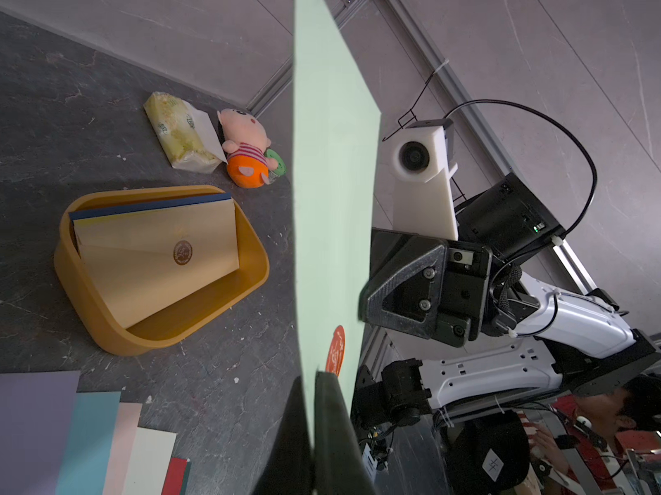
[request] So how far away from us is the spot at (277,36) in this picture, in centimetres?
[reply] Estimated at 69.8 centimetres.
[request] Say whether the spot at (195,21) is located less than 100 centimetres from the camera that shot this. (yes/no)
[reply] yes
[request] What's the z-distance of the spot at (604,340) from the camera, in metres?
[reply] It's roughly 0.343 metres from the lens.
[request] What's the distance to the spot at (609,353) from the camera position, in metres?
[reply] I'd say 0.359 metres.
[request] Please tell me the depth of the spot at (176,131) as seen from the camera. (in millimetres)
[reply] The spot at (176,131) sits about 448 millimetres away.
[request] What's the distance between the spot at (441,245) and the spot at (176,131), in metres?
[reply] Close to 0.463 metres.
